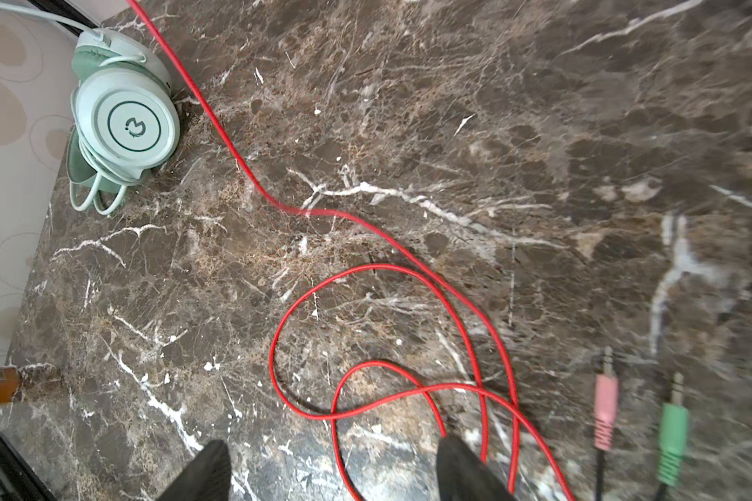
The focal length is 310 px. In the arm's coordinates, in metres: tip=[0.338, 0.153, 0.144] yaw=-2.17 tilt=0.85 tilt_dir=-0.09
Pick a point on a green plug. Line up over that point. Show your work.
Green plug: pixel (670, 436)
Where the gripper would land: (427, 402)
Gap right in the picture ≈ 0.113 m
Gap up in the picture ≈ -0.008 m
Picture right, in the arm's axes = (cos(yaw), sin(yaw)) = (cos(-2.17), sin(-2.17)) = (-0.564, -0.826)
Picture up, in the arm's axes = (-sin(yaw), cos(yaw)) = (0.826, -0.564)
Move = gap right * picture right + gap up * picture up = 0.113 * (-0.564, -0.826) + (-0.008) * (0.826, -0.564) = (-0.070, -0.089) m
Target = tip + move = (0.338, 0.153) + (-0.070, -0.089) = (0.268, 0.064) m
Distance to move = sqrt((-0.070)^2 + (-0.089)^2) = 0.113 m
Lined up already (within 0.02 m)? 0.113 >= 0.02, so no
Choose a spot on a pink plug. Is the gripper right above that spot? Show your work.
Pink plug: pixel (605, 410)
Where the gripper would land: (427, 402)
Gap right in the picture ≈ 0.091 m
Gap up in the picture ≈ 0.002 m
Picture right, in the arm's axes = (cos(yaw), sin(yaw)) = (cos(-2.17), sin(-2.17)) = (-0.564, -0.826)
Picture up, in the arm's axes = (-sin(yaw), cos(yaw)) = (0.826, -0.564)
Move = gap right * picture right + gap up * picture up = 0.091 * (-0.564, -0.826) + 0.002 * (0.826, -0.564) = (-0.050, -0.076) m
Target = tip + move = (0.338, 0.153) + (-0.050, -0.076) = (0.288, 0.077) m
Distance to move = sqrt((-0.050)^2 + (-0.076)^2) = 0.091 m
Lined up (within 0.02 m)? 0.091 >= 0.02, so no
